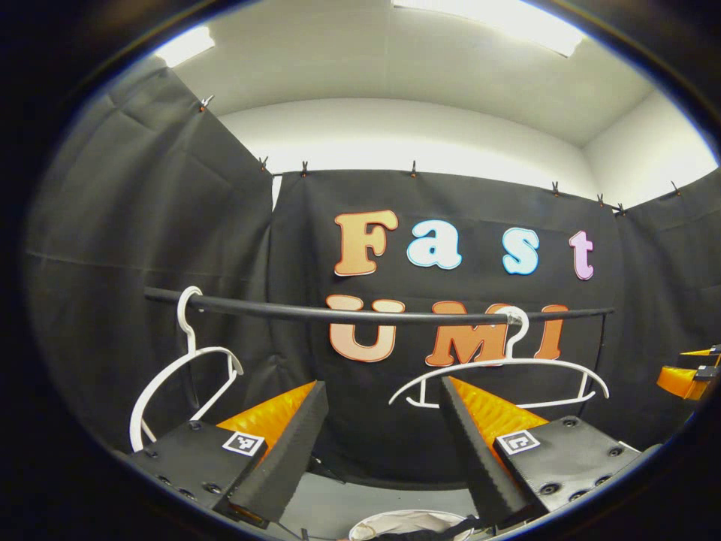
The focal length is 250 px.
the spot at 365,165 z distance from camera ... 1207 millimeters
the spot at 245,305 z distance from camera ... 245 millimeters
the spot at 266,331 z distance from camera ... 946 millimeters
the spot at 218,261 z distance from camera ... 755 millimeters
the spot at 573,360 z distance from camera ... 652 millimeters
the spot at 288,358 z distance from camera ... 956 millimeters
